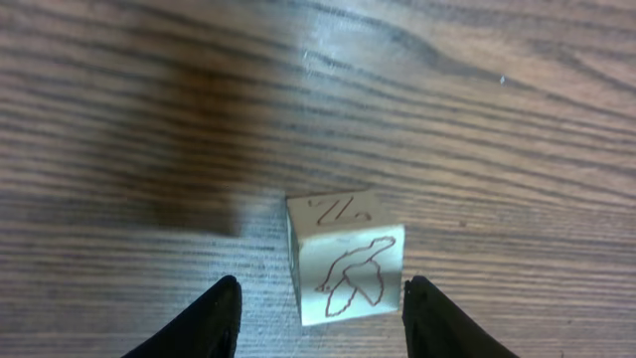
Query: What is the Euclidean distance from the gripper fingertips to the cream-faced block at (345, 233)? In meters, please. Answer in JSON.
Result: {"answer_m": 0.022}
